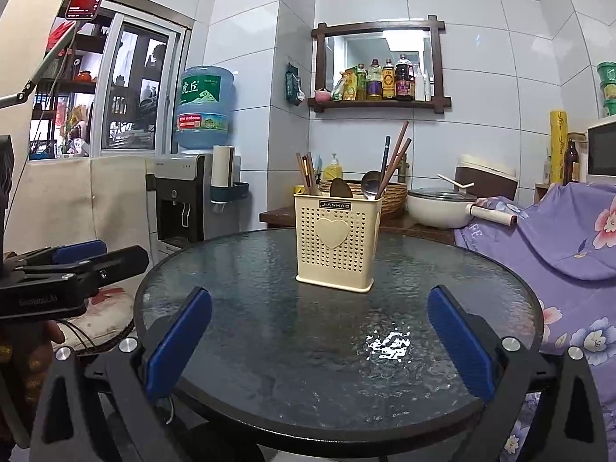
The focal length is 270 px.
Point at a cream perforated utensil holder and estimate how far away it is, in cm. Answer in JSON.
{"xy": [336, 229], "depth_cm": 43.0}
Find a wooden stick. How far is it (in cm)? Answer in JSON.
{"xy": [395, 164], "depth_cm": 42.9}
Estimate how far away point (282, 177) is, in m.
1.311
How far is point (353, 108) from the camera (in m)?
1.398
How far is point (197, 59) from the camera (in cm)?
124.5
